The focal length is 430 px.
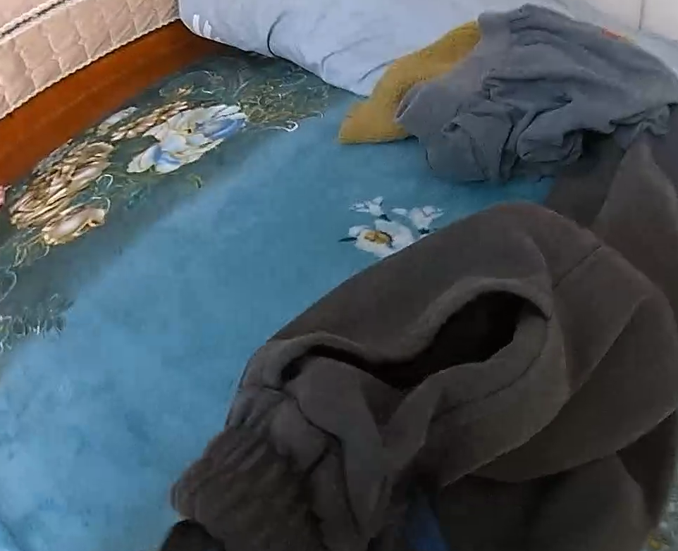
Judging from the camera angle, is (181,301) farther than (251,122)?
No

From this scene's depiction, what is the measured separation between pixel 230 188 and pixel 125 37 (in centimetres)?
60.8

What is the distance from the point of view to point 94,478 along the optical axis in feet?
0.84

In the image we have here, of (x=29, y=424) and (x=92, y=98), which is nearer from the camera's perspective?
(x=29, y=424)

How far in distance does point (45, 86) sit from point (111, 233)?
0.51m

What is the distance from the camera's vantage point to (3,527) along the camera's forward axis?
0.23 m

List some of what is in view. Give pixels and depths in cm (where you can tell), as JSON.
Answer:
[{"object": "mustard garment", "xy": [410, 77]}, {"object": "teal floral bed blanket", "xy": [118, 366], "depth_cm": 32.8}, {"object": "blue-grey garment", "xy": [540, 91], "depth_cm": 37.7}]

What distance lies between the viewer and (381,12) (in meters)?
0.63

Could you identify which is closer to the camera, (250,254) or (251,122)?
(250,254)

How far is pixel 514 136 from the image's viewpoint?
39.3 centimetres

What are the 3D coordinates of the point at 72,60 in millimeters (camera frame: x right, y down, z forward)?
(-526, -479, 694)

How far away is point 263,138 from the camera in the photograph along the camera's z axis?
22.47 inches

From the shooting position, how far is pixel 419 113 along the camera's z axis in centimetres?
41.6

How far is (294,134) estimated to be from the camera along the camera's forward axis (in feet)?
1.85

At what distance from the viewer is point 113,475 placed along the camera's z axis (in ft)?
0.84

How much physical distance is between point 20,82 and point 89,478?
79.3 cm

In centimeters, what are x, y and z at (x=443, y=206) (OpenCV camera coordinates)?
(10.3, -7.2, 42.3)

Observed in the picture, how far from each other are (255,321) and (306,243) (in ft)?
0.33
